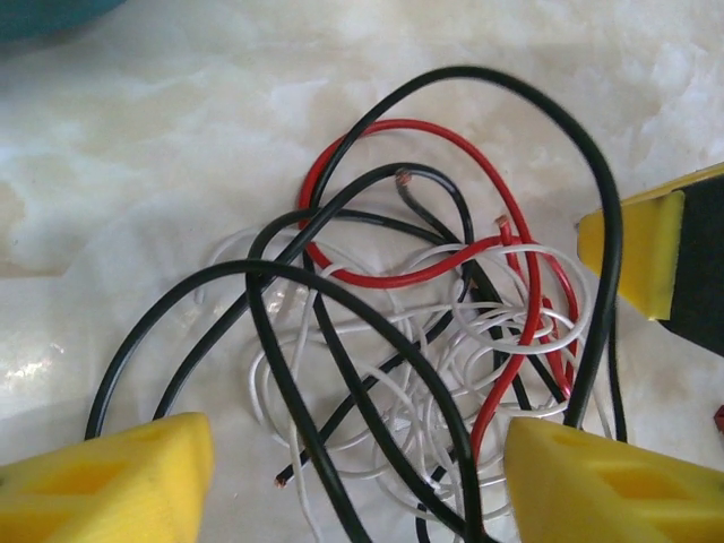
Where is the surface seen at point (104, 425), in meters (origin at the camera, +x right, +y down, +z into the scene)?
(-0.060, 0.036, 0.105)

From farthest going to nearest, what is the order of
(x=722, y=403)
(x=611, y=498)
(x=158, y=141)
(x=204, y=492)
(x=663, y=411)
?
1. (x=722, y=403)
2. (x=663, y=411)
3. (x=158, y=141)
4. (x=204, y=492)
5. (x=611, y=498)

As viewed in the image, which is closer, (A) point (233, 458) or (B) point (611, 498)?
(B) point (611, 498)

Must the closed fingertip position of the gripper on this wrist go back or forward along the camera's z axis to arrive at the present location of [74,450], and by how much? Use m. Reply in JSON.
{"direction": "back", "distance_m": 0.020}

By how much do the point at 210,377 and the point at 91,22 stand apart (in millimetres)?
96

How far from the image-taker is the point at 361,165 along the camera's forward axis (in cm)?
14.5

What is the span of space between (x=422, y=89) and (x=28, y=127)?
12.1 cm

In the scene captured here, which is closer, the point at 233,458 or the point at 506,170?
the point at 233,458

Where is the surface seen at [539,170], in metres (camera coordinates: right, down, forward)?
(0.077, -0.044, 0.186)

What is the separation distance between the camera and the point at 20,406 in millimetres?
98

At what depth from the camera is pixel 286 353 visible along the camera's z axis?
12.8 centimetres

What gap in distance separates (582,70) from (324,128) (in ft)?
0.467

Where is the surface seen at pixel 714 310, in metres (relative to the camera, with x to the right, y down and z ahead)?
(0.085, 0.008, 0.104)

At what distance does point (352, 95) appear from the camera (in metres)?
0.146

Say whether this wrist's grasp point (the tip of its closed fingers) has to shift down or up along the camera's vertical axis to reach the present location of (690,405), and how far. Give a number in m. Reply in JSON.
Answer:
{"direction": "down", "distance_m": 0.032}

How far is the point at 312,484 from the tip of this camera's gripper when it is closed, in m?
0.045

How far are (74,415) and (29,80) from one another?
80 mm

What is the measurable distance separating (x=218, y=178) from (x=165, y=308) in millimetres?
39

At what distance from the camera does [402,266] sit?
0.489 feet

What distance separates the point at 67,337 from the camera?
0.340 ft

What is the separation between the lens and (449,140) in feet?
0.539

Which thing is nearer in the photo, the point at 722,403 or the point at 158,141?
the point at 158,141

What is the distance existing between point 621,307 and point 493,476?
104 millimetres

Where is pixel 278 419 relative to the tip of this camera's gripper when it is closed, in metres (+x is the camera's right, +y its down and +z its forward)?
(-0.022, 0.006, 0.031)

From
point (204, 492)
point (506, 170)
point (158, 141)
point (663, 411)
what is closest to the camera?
point (204, 492)

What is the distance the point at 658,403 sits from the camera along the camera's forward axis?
21.0cm

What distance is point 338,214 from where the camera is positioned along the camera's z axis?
0.450ft
